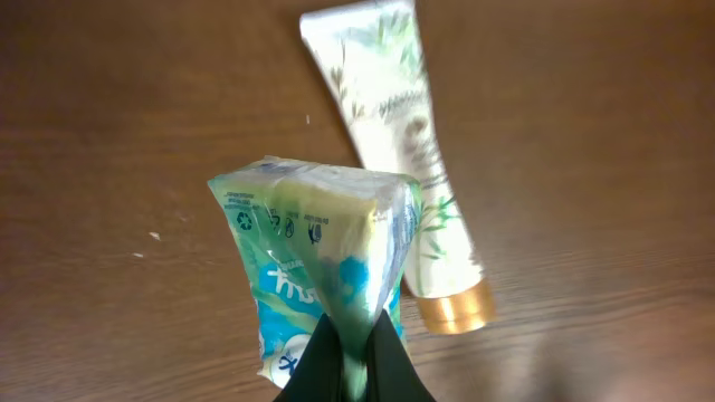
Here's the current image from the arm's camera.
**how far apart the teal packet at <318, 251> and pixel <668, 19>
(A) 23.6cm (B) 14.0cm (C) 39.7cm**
C

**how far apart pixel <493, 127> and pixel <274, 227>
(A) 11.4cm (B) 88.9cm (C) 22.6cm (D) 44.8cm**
C

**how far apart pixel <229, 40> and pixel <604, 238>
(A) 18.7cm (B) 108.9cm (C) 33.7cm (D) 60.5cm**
C

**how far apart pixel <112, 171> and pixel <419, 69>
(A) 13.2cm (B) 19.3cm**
B

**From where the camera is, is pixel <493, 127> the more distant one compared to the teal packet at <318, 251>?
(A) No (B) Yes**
B

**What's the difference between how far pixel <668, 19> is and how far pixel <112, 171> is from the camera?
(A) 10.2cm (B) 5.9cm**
A

